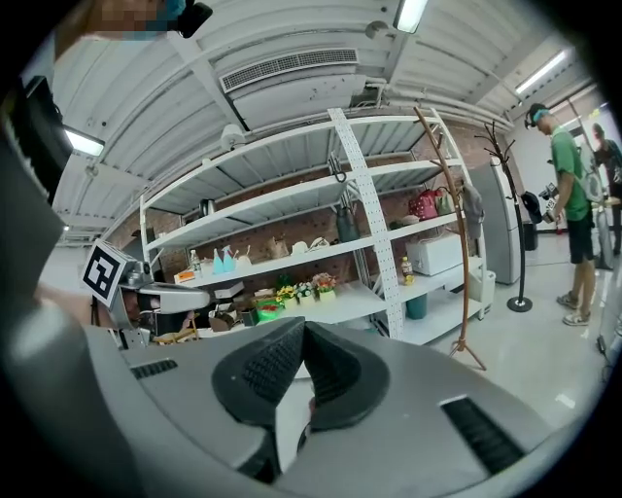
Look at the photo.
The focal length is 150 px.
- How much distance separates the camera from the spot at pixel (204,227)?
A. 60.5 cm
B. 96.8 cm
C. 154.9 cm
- B
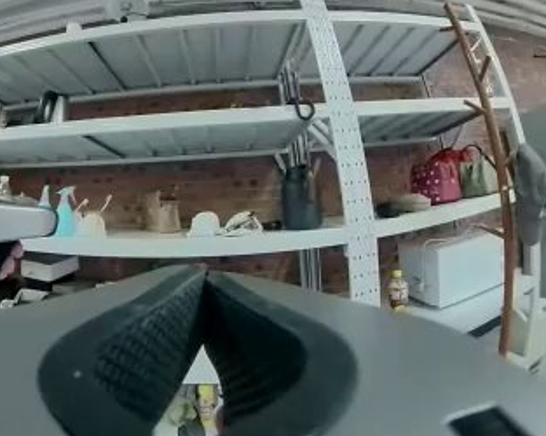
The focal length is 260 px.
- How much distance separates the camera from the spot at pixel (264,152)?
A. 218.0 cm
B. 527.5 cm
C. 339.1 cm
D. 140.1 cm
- D
